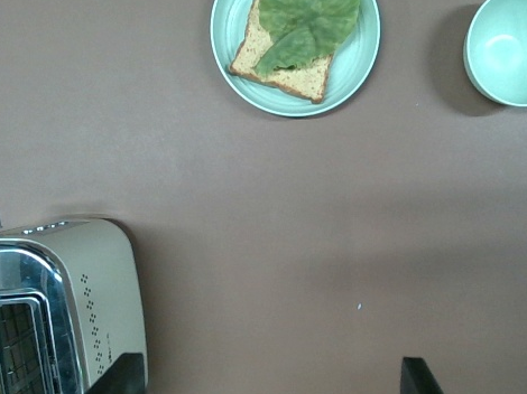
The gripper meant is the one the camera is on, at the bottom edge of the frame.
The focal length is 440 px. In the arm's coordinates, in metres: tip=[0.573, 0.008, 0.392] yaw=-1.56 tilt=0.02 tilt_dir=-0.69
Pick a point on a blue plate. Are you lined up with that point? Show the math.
Blue plate: pixel (353, 63)
Going straight down, the gripper lands at: (289, 242)
Error right in the image ≈ 0.081 m
Error up in the image ≈ 0.219 m
Image right, in the arm's axes = (cos(yaw), sin(yaw)) = (cos(-1.56), sin(-1.56)) = (0.011, -1.000)
Image up, in the arm's axes = (-sin(yaw), cos(yaw)) = (1.000, 0.011)
Move = error right × image right + error up × image up = 0.081 × (0.011, -1.000) + 0.219 × (1.000, 0.011) = (0.220, -0.079) m
Goal = tip + move = (0.573, 0.008) + (0.220, -0.079) = (0.793, -0.071) m
Distance to move = √(0.220² + (-0.079)²) = 0.234 m
Lined up (within 0.02 m)? 0.234 ≥ 0.02, so no
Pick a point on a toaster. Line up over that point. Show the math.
Toaster: pixel (48, 292)
Going straight down, the gripper lands at: (289, 242)
Error right in the image ≈ -0.210 m
Error up in the image ≈ -0.018 m
Image right, in the arm's axes = (cos(yaw), sin(yaw)) = (cos(-1.56), sin(-1.56)) = (0.011, -1.000)
Image up, in the arm's axes = (-sin(yaw), cos(yaw)) = (1.000, 0.011)
Move = error right × image right + error up × image up = -0.210 × (0.011, -1.000) + (-0.018) × (1.000, 0.011) = (-0.020, 0.210) m
Goal = tip + move = (0.573, 0.008) + (-0.020, 0.210) = (0.553, 0.218) m
Distance to move = √((-0.020)² + 0.210²) = 0.211 m
Lined up before the move (within 0.02 m)? 0.211 ≥ 0.02, so no
